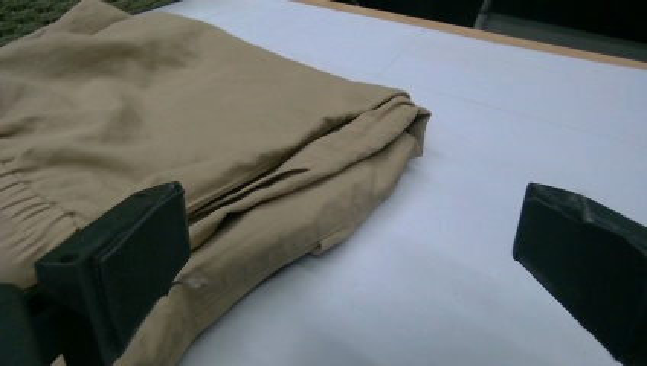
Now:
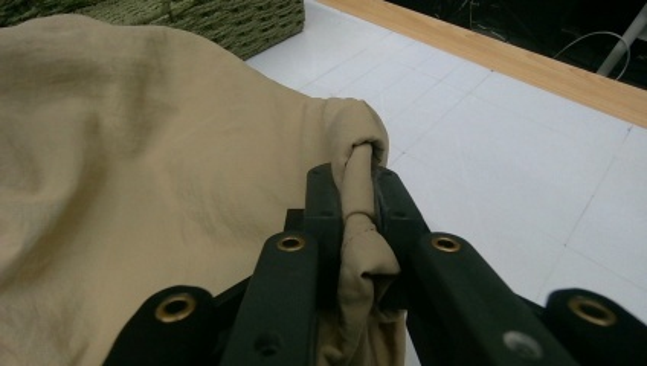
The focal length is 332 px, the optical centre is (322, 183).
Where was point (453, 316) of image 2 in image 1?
on the gripper
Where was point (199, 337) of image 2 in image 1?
on the gripper
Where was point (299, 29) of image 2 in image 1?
out of view
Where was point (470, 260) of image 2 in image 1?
on the gripper
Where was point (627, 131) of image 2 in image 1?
[422, 31]
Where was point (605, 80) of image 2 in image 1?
[417, 18]
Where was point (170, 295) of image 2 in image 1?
on the gripper
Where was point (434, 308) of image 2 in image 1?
on the gripper
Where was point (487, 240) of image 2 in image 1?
hidden
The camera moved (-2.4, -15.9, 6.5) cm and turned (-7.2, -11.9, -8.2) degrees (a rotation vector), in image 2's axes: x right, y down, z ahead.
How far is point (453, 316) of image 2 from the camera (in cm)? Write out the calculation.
In image 1: it moves with the camera, so can't triangulate
Depth ≈ 5.6 cm
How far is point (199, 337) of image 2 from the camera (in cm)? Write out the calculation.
In image 1: it moves with the camera, so can't triangulate
Depth ≈ 5.4 cm
